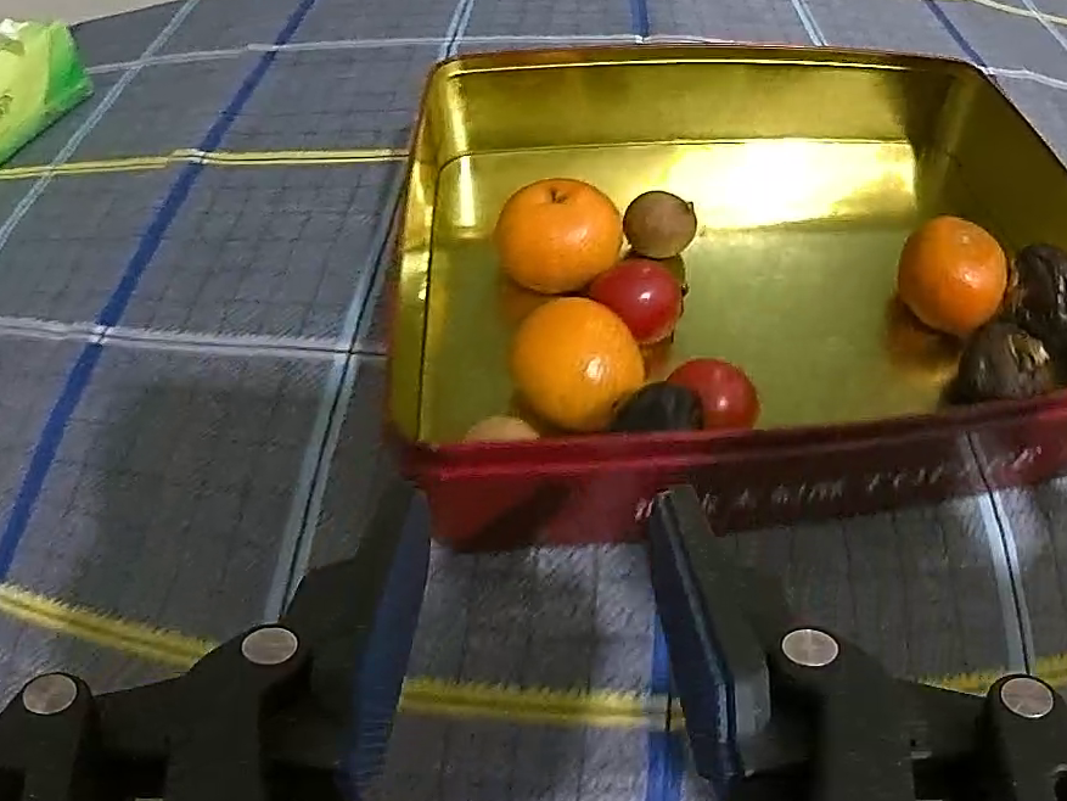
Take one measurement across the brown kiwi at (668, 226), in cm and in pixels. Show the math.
Actual size ≈ 2.7 cm
Opposite edges: (622, 226), (697, 226)
Size in pixels = 697 - 622 = 75 px
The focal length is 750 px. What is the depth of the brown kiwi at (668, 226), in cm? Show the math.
Distance from the camera = focal length · actual size / size in pixels = 750 · 2.7 / 75 = 27.0 cm
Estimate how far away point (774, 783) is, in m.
0.062
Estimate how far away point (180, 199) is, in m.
0.311
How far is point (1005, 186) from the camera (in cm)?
26.8
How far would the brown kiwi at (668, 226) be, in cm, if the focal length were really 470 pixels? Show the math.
Distance from the camera = focal length · actual size / size in pixels = 470 · 2.7 / 75 = 16.9 cm
